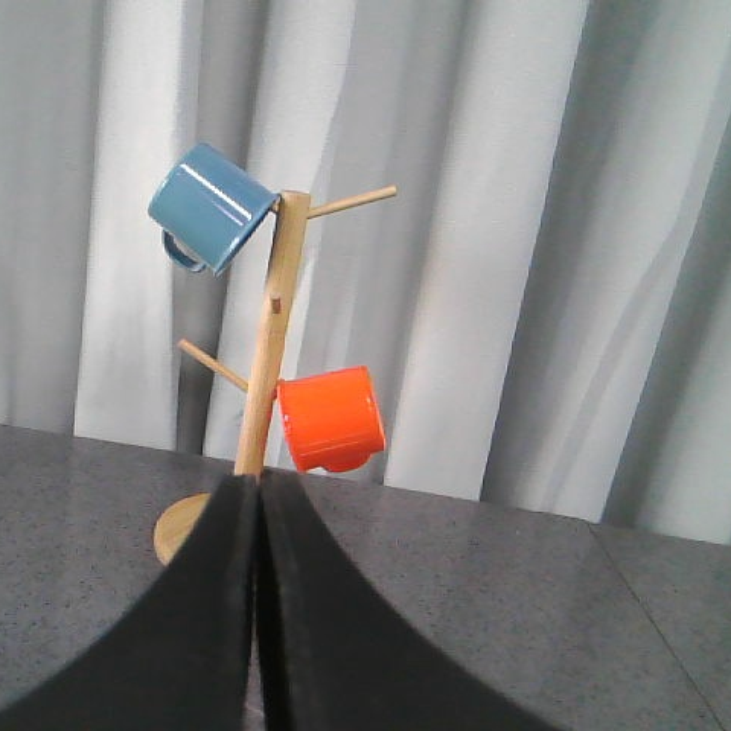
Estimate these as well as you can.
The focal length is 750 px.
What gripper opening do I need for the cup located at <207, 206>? Roughly 2.7 inches
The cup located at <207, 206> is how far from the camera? Roughly 19.7 inches
